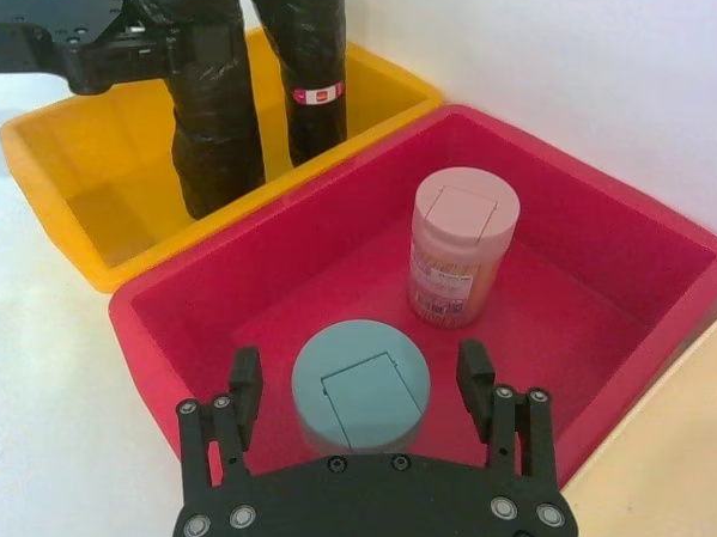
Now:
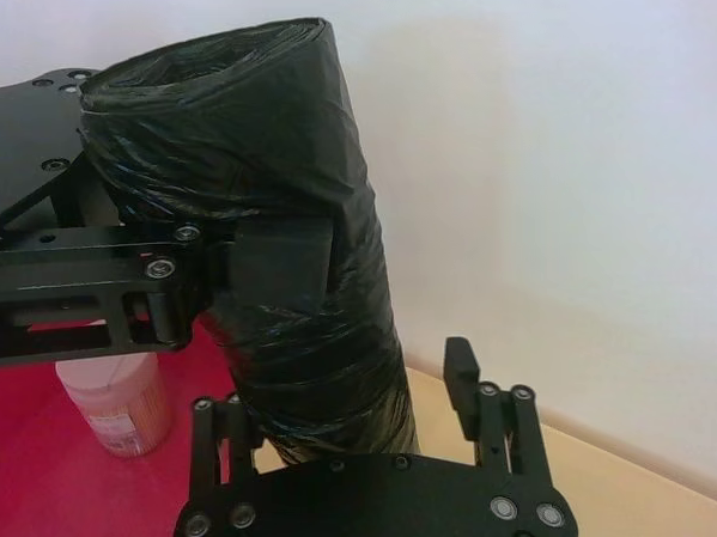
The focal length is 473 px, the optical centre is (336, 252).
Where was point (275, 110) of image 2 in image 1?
moved
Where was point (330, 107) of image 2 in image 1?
moved
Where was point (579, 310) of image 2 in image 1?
out of view
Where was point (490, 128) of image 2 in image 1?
out of view
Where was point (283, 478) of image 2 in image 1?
on the gripper
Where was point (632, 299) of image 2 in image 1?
out of view
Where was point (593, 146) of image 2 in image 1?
out of view
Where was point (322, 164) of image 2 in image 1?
moved
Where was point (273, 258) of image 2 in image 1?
moved
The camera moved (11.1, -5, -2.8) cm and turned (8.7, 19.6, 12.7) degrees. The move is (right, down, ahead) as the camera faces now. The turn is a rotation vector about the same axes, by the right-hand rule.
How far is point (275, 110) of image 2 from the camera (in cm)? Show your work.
In image 1: it moved, so can't triangulate
Depth ≈ 8.1 cm
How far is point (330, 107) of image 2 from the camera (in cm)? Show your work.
In image 1: it moved, so can't triangulate
Depth ≈ 8.7 cm
